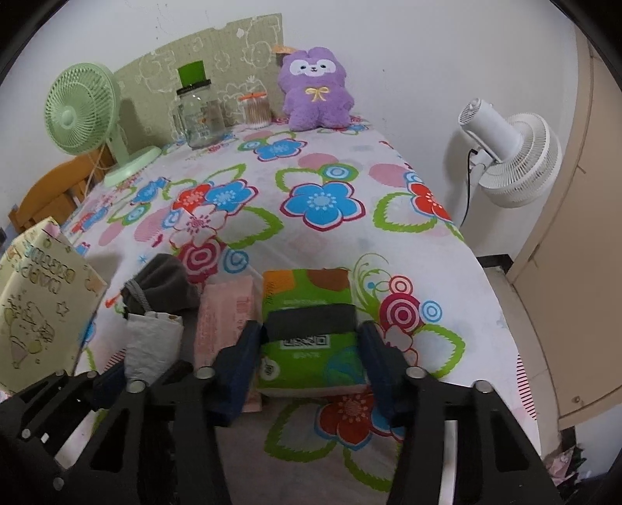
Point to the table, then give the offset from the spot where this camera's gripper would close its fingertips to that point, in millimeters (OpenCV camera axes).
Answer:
(331, 233), offset (17, -64, 68)

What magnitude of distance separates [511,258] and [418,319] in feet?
4.175

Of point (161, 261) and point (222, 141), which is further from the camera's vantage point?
point (222, 141)

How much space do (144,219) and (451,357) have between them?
0.347 m

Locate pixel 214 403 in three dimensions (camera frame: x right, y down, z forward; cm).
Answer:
(-3.1, 4.6, 6.6)

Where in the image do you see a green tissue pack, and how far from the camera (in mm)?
(311, 366), 101 mm

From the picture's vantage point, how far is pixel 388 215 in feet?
0.681

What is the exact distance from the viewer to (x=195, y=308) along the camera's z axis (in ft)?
0.514

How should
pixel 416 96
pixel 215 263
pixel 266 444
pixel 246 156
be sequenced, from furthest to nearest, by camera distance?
pixel 416 96 > pixel 246 156 > pixel 215 263 > pixel 266 444

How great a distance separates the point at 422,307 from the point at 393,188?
0.146 meters

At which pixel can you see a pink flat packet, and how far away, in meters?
(224, 310), 0.144 meters

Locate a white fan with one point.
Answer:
[509,155]

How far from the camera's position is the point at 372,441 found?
9.5 centimetres

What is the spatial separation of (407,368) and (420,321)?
6.6 cm

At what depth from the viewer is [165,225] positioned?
235 mm

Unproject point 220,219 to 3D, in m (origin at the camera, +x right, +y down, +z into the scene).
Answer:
(-0.089, -0.047, 0.227)

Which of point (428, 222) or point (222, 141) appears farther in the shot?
point (222, 141)

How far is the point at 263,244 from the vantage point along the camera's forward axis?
0.195 m

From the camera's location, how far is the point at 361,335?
107 mm

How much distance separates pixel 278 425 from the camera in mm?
105

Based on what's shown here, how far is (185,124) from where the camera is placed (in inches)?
14.37
